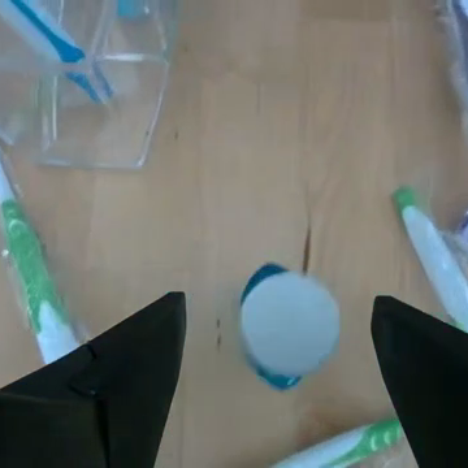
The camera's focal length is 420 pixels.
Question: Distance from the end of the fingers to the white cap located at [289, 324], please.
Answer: 1.6 cm

